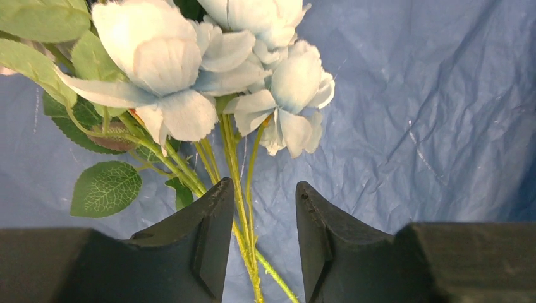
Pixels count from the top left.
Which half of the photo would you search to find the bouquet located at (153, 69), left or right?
left
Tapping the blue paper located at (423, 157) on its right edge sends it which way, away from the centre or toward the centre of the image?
toward the centre
